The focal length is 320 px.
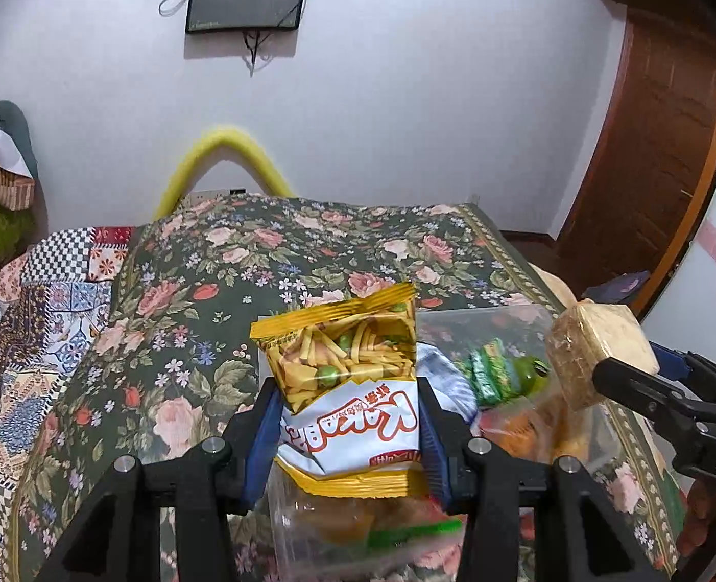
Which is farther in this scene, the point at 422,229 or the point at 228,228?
the point at 422,229

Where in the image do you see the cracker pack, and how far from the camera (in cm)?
(598, 353), 12.3 cm

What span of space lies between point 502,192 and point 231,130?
57.87 inches

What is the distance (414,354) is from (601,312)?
120mm

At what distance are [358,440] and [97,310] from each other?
677 mm

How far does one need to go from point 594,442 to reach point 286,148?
1.29 m

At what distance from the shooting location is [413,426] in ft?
0.31

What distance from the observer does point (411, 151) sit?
1.33 m

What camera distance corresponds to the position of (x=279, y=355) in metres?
0.10

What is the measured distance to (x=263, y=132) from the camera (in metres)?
1.08

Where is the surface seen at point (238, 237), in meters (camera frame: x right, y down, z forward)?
(-0.158, -0.072, 0.391)

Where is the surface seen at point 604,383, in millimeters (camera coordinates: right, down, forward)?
(120, 43, 112)

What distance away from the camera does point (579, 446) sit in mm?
174

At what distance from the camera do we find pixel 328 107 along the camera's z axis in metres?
1.09

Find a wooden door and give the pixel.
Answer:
(654,154)

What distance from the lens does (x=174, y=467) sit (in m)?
0.06

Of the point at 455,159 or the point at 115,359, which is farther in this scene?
the point at 455,159

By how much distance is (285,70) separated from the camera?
0.94 meters

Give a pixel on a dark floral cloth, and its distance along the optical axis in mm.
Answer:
(297,251), 402 mm

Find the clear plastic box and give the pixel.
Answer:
(491, 322)

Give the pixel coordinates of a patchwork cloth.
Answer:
(42, 307)

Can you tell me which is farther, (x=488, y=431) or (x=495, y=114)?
(x=495, y=114)
